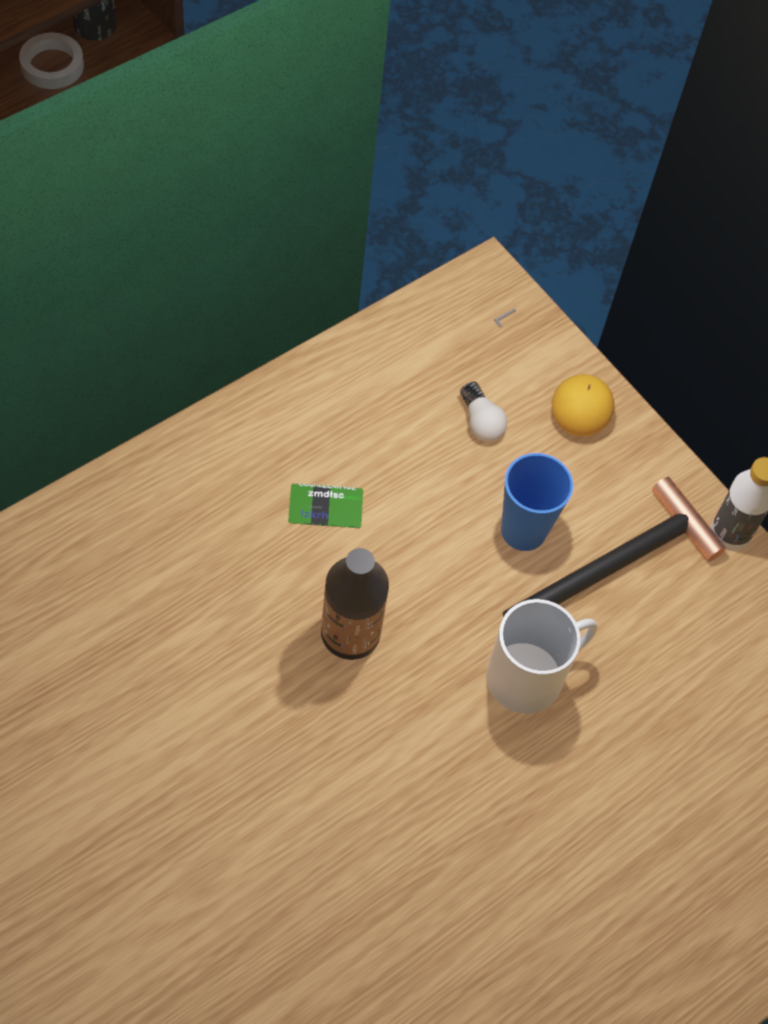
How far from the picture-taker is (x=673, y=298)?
7.939 ft

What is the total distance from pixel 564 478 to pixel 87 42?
4.653ft

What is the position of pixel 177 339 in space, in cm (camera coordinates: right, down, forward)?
(-30.1, -25.1, 234.7)

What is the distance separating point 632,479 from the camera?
194.6cm

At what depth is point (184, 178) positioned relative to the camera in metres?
2.06

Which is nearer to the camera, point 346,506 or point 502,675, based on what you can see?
point 502,675

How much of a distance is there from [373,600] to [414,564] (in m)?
0.18

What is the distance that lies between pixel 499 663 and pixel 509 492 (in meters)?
0.20

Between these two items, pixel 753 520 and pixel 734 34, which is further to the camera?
pixel 734 34

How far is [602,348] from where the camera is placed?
266.6 cm

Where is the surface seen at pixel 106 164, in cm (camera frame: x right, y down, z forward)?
(-33.4, -41.9, 194.1)

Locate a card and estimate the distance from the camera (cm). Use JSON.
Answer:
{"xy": [325, 505], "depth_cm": 189.6}

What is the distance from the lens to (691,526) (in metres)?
1.89

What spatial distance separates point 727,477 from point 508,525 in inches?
31.88

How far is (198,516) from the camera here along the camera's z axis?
187.8 centimetres

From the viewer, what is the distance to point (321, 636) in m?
1.81

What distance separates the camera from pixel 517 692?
1.75 m

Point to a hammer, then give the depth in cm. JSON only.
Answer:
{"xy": [639, 546], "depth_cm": 187.3}

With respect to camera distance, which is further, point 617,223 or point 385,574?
point 617,223
